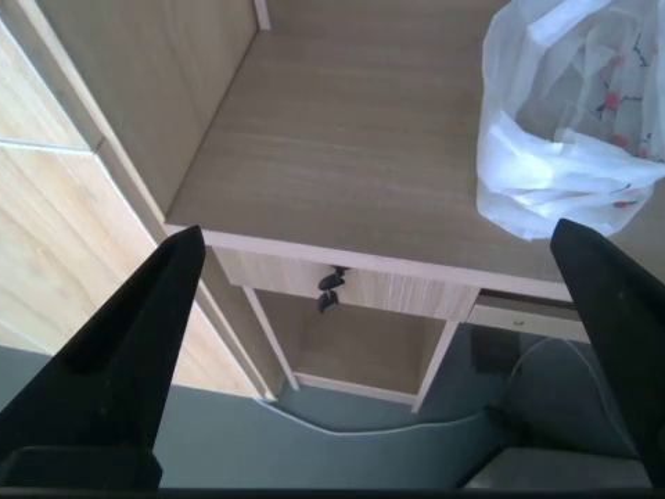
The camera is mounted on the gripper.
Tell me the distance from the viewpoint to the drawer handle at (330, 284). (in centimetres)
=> 47.9 cm
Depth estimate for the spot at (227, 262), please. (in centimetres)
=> 52.9 cm
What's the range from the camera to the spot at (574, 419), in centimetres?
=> 102.1 cm
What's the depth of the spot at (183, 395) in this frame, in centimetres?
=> 108.1 cm
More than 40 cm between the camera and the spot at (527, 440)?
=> yes
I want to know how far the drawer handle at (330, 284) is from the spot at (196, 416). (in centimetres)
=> 74.4 cm
